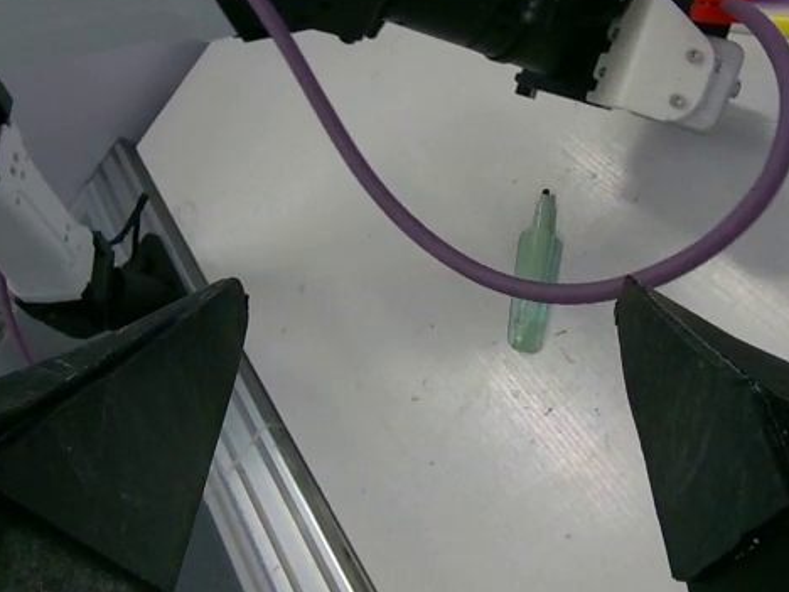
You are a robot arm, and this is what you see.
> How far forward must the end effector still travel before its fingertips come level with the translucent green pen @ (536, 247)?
0.199 metres
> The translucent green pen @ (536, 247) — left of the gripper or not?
no
